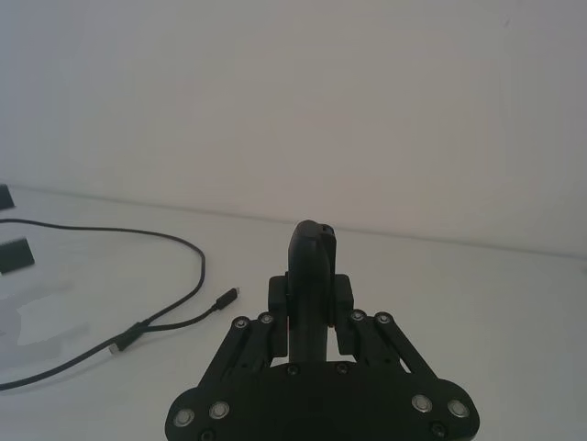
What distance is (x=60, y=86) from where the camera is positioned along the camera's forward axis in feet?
1.771

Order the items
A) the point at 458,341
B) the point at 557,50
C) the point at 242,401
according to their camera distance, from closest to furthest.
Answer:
the point at 242,401, the point at 458,341, the point at 557,50

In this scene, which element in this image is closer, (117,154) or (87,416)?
(87,416)

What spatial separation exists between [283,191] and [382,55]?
0.784ft

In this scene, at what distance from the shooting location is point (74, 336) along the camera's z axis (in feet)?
1.113

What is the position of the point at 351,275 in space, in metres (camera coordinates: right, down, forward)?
(0.068, 0.066, 0.434)

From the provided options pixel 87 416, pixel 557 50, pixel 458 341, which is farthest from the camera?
pixel 557 50

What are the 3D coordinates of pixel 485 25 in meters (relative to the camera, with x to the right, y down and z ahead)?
(0.220, -0.226, 0.413)

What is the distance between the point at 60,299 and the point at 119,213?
7.62 inches

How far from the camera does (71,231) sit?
0.499 meters

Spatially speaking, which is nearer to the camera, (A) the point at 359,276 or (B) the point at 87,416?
(B) the point at 87,416

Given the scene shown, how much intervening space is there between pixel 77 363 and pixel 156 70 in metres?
0.389

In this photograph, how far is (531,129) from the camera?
0.460 m

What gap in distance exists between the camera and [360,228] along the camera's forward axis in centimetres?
55.9

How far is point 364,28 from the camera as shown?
435 millimetres

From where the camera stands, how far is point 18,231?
19.47 inches

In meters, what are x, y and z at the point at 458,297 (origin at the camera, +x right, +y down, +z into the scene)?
(0.184, 0.086, 0.404)

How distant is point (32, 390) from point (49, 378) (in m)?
0.013

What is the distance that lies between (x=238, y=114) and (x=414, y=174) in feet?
0.881

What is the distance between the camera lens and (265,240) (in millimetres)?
491

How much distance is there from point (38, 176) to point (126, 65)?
0.283 metres

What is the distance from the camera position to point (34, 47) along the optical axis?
1.685 ft

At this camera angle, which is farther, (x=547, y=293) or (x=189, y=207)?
(x=189, y=207)
